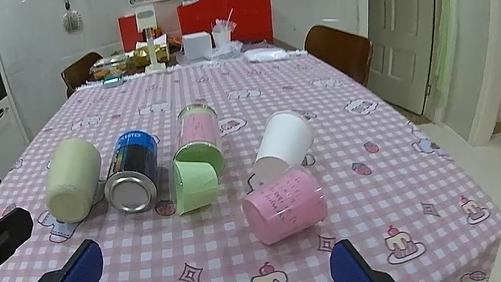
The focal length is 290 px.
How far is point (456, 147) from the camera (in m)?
1.552
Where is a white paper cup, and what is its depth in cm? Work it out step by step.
Pixel: (289, 135)
Edges: (261, 141), (305, 155)
Size in the image = √((305 − 261)² + (155 − 141)²) = 46 px
True size ≈ 5.9 cm
Depth = focal length × true size / size in the image = 290 × 5.9 / 46 = 37.2 cm
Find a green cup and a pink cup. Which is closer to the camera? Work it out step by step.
Green cup: at (197, 181), depth ≈ 31.8 cm
Pink cup: at (289, 204), depth ≈ 26.3 cm
Depths: 26.3 < 31.8
Answer: pink cup
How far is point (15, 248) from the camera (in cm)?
11.3
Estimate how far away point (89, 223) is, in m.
0.342
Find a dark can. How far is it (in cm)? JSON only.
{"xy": [132, 173], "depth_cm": 32.1}
